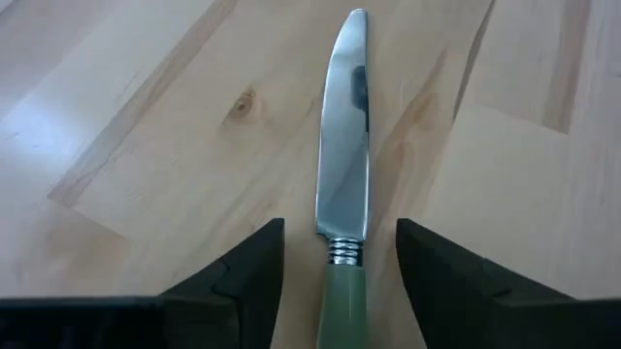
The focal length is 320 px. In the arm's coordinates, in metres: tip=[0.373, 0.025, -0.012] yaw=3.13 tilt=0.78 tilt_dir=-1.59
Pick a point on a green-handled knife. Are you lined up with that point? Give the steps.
Green-handled knife: pixel (345, 154)
Spot straight below the gripper: (342, 232)
Error right in the image ≈ 0.003 m
Error up in the image ≈ 0.028 m
Image right, in the arm's axes = (cos(yaw), sin(yaw)) = (cos(3.13), sin(3.13)) = (-1.000, 0.012)
Image up, in the arm's axes = (-sin(yaw), cos(yaw)) = (-0.012, -1.000)
Move = error right × image right + error up × image up = 0.003 × (-1.000, 0.012) + 0.028 × (-0.012, -1.000) = (-0.003, -0.028) m
Goal = tip + move = (0.373, 0.025) + (-0.003, -0.028) = (0.370, -0.003) m
Length of the move = √((-0.003)² + (-0.028)²) = 0.028 m
Lined up (within 0.02 m)? 0.028 ≥ 0.02, so no
